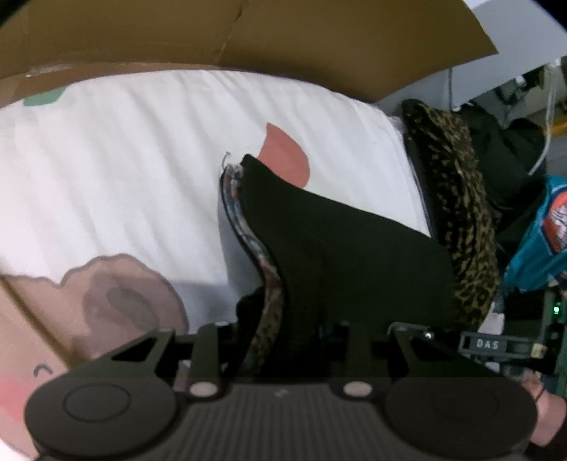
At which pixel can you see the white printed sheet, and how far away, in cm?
(124, 170), 15.3 cm

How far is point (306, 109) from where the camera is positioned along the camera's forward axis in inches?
9.61

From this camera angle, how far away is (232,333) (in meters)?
0.103

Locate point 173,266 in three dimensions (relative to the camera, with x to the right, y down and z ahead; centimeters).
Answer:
(-6.9, 1.2, 15.6)

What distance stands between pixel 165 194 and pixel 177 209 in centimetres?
1.4

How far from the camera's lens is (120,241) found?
0.465 ft

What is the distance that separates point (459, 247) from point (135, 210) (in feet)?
1.042

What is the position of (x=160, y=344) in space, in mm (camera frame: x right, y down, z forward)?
(-43, 34, 82)

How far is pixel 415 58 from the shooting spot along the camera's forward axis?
0.796 ft

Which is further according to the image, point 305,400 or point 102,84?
point 102,84

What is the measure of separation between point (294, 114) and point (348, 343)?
22.0 cm

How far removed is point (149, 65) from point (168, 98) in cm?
6.1

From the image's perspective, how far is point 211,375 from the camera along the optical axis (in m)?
0.067

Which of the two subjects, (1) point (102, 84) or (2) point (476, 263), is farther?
(2) point (476, 263)

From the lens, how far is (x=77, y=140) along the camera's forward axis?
137 mm

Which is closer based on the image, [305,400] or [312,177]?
[305,400]

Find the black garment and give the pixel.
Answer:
(340, 255)

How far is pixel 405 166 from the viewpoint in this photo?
11.78 inches

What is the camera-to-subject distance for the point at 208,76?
197 mm
